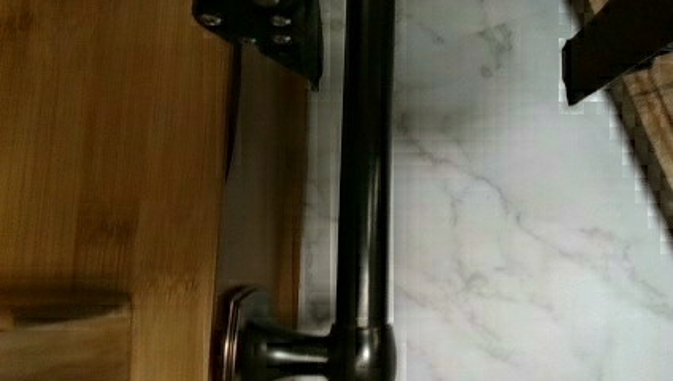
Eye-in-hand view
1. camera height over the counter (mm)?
279
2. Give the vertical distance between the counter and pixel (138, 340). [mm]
130
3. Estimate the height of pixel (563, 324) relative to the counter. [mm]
0
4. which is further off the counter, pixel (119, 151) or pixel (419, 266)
pixel (119, 151)
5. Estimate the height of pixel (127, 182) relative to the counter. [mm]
130
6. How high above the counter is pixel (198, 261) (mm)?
129
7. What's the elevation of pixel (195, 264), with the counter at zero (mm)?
129
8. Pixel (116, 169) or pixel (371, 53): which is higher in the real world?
pixel (116, 169)
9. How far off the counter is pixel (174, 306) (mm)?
129
